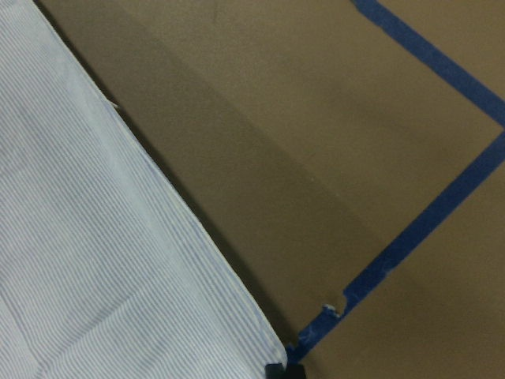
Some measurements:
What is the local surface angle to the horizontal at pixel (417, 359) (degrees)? Around 0 deg.
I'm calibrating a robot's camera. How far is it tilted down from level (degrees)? Around 77 deg.
